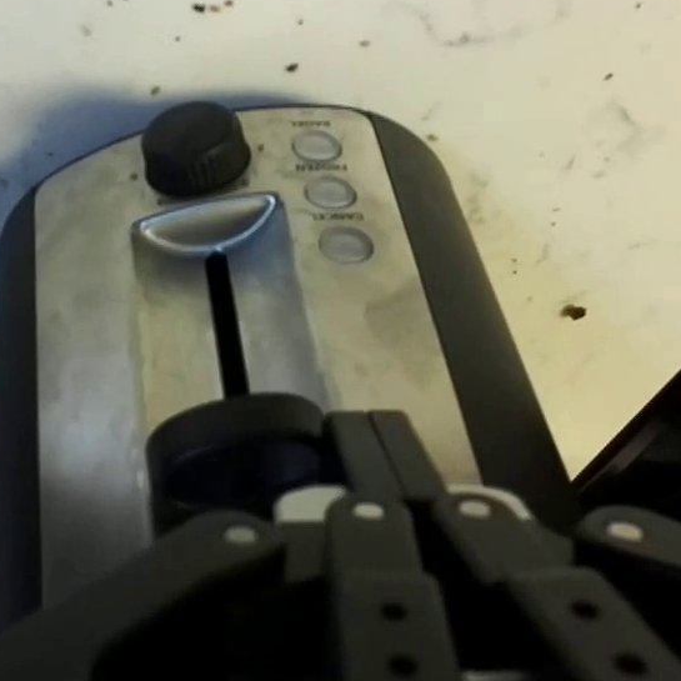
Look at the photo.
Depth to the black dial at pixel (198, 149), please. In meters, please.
0.235 m
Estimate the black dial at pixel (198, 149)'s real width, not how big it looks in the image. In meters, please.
0.027 m
